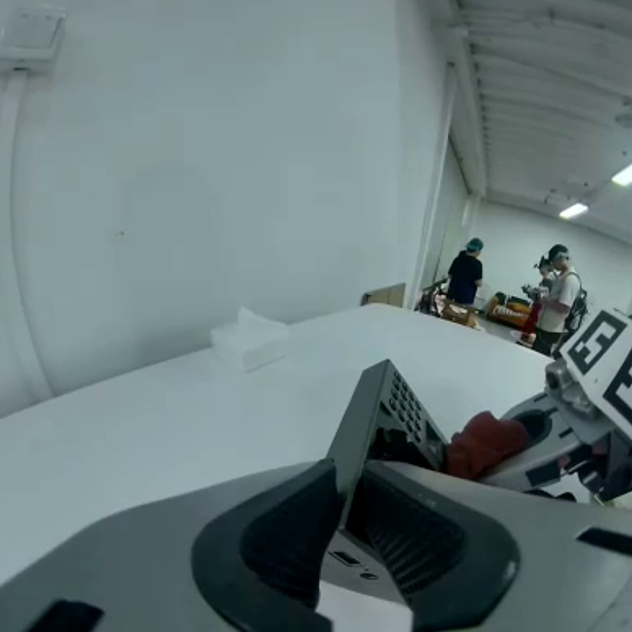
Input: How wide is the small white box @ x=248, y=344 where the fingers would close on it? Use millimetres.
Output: around 120 mm
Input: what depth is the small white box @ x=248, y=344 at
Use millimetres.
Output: around 351 mm
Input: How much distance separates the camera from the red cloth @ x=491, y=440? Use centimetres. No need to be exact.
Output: around 19 cm
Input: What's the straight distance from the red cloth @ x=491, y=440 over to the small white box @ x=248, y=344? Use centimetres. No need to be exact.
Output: around 33 cm
